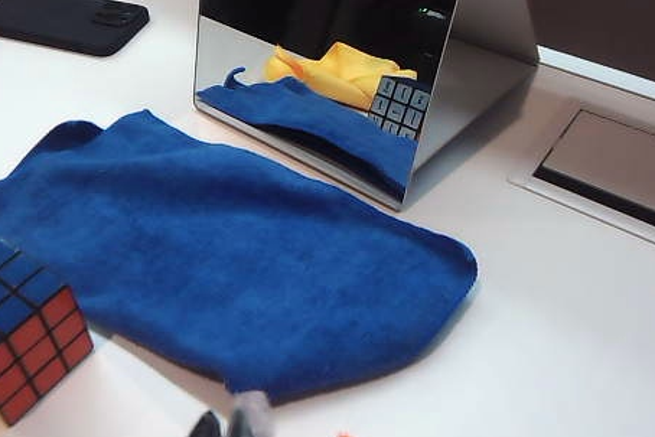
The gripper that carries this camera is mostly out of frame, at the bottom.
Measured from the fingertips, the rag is 12.5 inches away.
